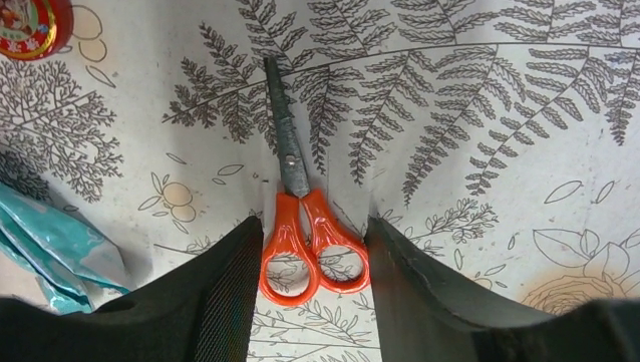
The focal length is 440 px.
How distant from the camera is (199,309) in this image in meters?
0.074

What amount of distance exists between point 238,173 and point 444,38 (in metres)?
0.076

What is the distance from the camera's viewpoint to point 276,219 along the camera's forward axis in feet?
0.494

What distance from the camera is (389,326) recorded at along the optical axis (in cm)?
11.0

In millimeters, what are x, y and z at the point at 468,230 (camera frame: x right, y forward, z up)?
(51, 151, -17)

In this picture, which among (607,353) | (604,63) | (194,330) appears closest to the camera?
(607,353)

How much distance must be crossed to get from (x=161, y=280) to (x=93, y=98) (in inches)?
2.87

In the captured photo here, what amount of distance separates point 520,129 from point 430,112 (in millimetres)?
28

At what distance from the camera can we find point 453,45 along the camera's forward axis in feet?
0.394

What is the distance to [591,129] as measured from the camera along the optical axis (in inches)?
5.14

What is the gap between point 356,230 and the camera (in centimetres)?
15.3

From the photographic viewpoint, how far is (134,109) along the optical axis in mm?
134

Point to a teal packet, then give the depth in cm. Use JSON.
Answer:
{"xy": [28, 229], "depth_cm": 14.1}

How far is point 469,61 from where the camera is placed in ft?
0.401

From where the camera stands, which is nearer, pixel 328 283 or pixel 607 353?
pixel 607 353

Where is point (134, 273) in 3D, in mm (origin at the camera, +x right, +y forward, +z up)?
(-72, 168, -36)

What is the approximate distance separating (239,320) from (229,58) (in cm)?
7.2

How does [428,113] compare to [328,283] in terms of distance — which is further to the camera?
[328,283]
